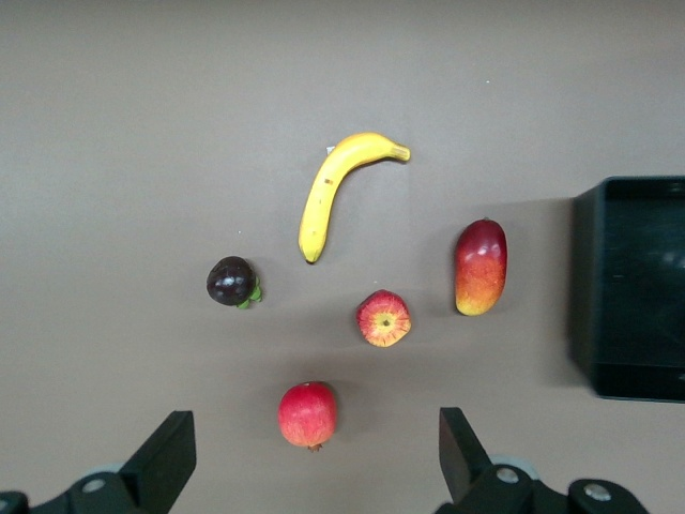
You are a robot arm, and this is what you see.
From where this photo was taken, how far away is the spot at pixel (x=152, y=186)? Maybe 54.8 cm.
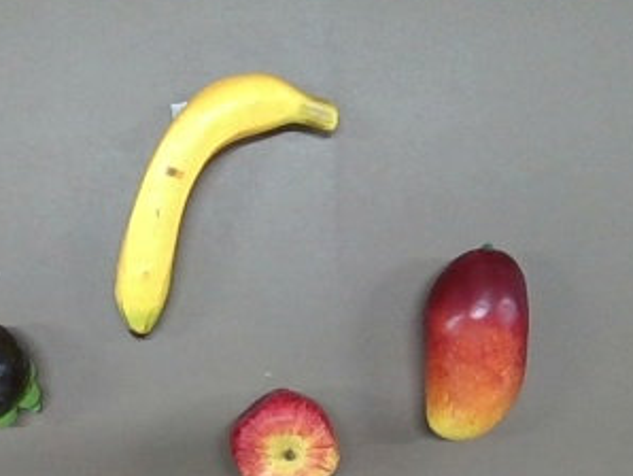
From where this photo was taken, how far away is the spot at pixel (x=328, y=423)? Maybe 49.9 cm.
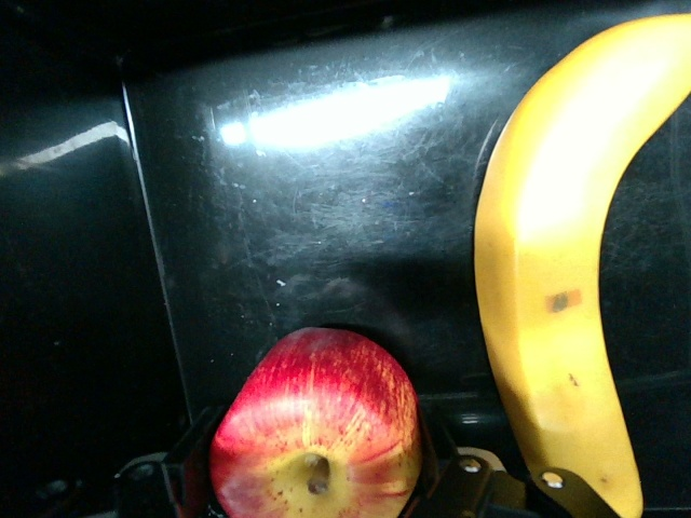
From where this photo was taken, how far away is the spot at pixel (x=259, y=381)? Maybe 12.9 cm.
